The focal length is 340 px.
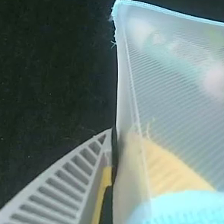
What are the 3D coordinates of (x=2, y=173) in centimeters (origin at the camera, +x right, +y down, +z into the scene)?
(-8.0, 4.5, 27.1)

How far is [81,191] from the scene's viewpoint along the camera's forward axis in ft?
0.364

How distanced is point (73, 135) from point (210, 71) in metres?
0.114

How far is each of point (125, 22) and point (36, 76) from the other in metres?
0.078

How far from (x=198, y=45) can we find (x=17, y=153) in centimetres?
15.5

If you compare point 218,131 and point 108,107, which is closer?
point 218,131

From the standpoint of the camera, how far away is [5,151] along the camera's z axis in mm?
271

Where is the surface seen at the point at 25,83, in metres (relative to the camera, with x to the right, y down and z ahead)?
(-0.064, -0.022, 0.269)

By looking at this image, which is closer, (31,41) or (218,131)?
(218,131)

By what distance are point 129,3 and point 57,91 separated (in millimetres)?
86

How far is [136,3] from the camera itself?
10.26 inches

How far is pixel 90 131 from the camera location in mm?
265

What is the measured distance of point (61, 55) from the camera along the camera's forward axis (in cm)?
26.7

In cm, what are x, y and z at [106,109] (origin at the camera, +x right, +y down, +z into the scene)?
(-0.4, -0.2, 26.5)

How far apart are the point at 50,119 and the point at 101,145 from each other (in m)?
0.139

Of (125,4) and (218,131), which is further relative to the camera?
(125,4)

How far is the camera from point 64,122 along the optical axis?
0.267 metres

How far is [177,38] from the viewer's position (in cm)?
22.5

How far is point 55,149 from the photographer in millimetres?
268

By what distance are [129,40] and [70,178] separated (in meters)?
0.131

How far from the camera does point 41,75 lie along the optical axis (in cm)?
26.8
